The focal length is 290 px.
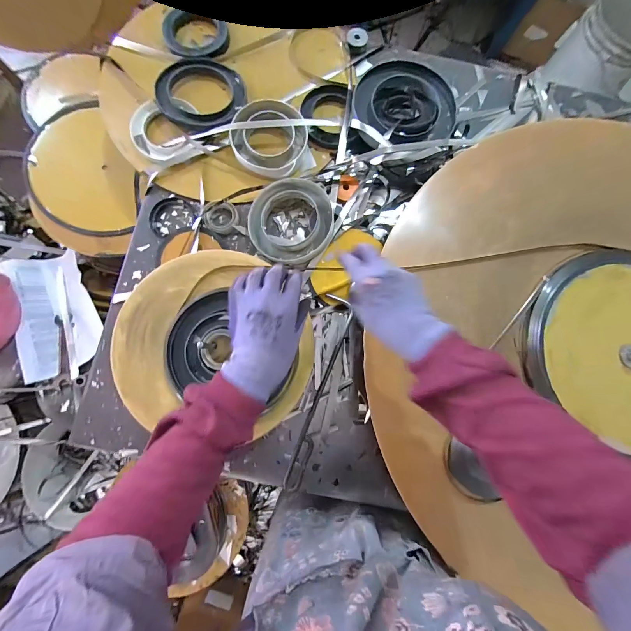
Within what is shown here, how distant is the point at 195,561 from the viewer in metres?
0.634

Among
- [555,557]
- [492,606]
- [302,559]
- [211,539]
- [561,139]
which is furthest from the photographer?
[211,539]

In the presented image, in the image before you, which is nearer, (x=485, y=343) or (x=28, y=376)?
(x=485, y=343)

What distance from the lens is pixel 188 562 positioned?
0.614 metres

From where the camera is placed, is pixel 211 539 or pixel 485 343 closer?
pixel 485 343

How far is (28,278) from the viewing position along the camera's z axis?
659 mm

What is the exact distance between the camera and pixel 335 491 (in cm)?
45.9

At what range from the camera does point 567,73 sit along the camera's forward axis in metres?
1.277

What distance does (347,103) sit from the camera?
0.528m

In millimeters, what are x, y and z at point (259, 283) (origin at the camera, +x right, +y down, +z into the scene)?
(-64, -37, 327)

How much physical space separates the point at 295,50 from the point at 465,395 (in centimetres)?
69.7

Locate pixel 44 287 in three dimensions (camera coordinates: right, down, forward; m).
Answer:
(-0.641, -0.067, 0.678)

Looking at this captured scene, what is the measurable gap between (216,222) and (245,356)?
0.305 m

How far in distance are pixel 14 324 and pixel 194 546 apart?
629mm

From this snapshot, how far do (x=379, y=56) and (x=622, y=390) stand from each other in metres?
0.753

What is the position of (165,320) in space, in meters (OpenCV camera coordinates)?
(-0.227, 0.007, 0.435)

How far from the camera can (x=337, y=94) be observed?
53.8 cm

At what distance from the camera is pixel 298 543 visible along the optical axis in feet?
1.462

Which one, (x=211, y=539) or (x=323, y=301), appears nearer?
(x=323, y=301)

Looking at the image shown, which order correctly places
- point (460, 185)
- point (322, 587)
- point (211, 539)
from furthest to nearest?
point (211, 539)
point (460, 185)
point (322, 587)

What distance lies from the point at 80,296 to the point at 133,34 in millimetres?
583

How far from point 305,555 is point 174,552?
0.772 ft

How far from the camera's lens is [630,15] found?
120.4 centimetres
